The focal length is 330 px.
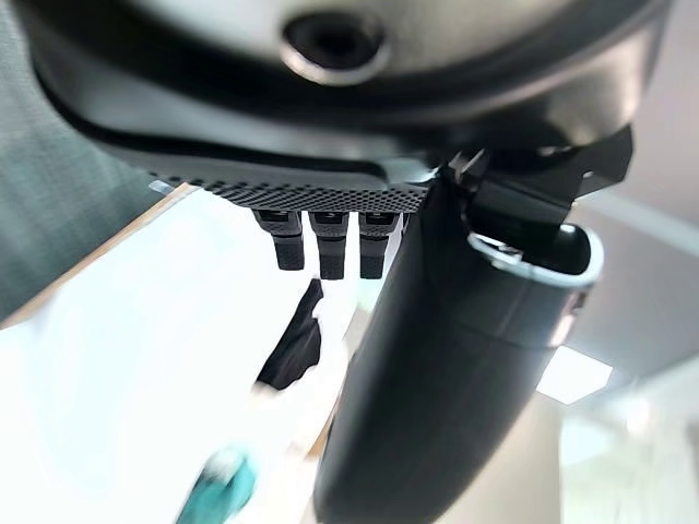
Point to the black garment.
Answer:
(293, 344)

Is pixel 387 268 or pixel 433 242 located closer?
pixel 433 242

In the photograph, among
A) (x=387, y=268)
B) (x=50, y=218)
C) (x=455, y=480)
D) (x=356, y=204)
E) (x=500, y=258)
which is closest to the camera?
(x=500, y=258)

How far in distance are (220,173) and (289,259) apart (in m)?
0.11

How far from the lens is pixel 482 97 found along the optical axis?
2.03 inches

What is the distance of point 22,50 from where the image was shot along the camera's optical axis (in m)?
0.58

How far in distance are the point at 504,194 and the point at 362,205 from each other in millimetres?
51

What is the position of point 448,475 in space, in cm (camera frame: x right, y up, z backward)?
(1.9, -4.6, -7.5)

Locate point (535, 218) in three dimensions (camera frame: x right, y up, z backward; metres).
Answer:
(0.034, 0.011, -0.066)

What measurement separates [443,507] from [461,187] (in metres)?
0.08

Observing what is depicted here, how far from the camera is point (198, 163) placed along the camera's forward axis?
0.06 m

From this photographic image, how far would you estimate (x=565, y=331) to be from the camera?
6.0 cm

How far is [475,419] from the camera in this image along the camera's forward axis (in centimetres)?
6.8

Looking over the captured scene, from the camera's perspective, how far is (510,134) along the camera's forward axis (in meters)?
0.06

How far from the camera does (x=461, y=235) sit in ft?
0.19

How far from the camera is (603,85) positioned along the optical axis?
0.05 meters

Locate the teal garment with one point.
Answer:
[224, 491]

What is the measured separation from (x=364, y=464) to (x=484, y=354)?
44mm

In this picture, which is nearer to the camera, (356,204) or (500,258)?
(500,258)
